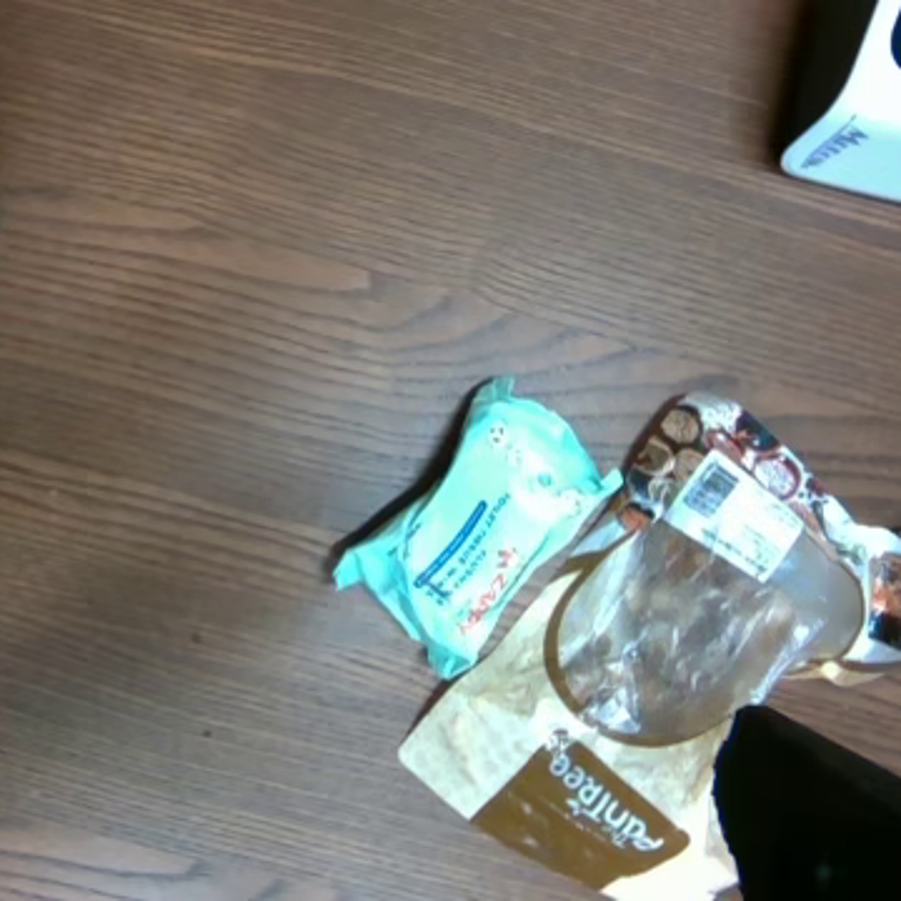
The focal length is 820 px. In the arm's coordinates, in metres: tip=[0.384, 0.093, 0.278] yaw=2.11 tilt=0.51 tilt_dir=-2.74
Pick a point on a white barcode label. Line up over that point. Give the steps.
White barcode label: at (724, 511)
Spot straight below the gripper: (281, 554)
Error right in the picture ≈ 0.194 m
Error up in the picture ≈ 0.023 m
Picture right, in the arm's axes = (cos(yaw), sin(yaw)) = (cos(2.11), sin(2.11)) = (-0.513, 0.858)
Picture up, in the arm's axes = (-sin(yaw), cos(yaw)) = (-0.858, -0.513)
Move = error right × picture right + error up × picture up = 0.194 × (-0.513, 0.858) + 0.023 × (-0.858, -0.513) = (-0.119, 0.155) m
New position = tip + move = (0.384, 0.093) + (-0.119, 0.155) = (0.265, 0.248) m
Distance to move = √((-0.119)² + 0.155²) = 0.195 m
Lined up before the move (within 0.02 m)? 0.195 ≥ 0.02, so no
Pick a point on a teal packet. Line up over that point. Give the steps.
Teal packet: at (441, 564)
Spot straight below the gripper: (281, 554)
Error right in the picture ≈ 0.069 m
Error up in the picture ≈ -0.002 m
Picture right, in the arm's axes = (cos(yaw), sin(yaw)) = (cos(2.11), sin(2.11)) = (-0.513, 0.858)
Picture up, in the arm's axes = (-sin(yaw), cos(yaw)) = (-0.858, -0.513)
Move = error right × picture right + error up × picture up = 0.069 × (-0.513, 0.858) + (-0.002) × (-0.858, -0.513) = (-0.034, 0.060) m
New position = tip + move = (0.384, 0.093) + (-0.034, 0.060) = (0.350, 0.153) m
Distance to move = √((-0.034)² + 0.060²) = 0.069 m
Lined up before the move (within 0.02 m)? 0.069 ≥ 0.02, so no
